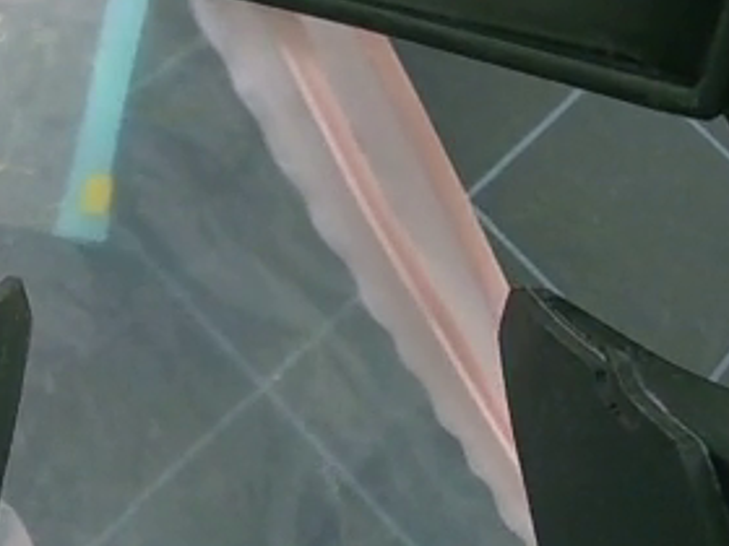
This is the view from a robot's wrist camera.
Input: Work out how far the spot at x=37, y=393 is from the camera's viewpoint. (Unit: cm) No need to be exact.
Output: The spot at x=37, y=393 is at a depth of 31 centimeters.
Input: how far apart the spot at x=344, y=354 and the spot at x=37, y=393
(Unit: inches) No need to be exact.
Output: A straight line from the spot at x=344, y=354 to the spot at x=37, y=393 would be 4 inches long.
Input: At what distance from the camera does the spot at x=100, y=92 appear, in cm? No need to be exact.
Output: The distance between the lens and the spot at x=100, y=92 is 35 centimeters.
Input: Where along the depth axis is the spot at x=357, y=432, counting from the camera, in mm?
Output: The spot at x=357, y=432 appears at a camera distance of 336 millimeters.
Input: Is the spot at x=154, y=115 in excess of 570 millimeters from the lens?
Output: No
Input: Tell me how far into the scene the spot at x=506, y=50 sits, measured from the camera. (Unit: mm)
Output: The camera is separated from the spot at x=506, y=50 by 132 millimeters.
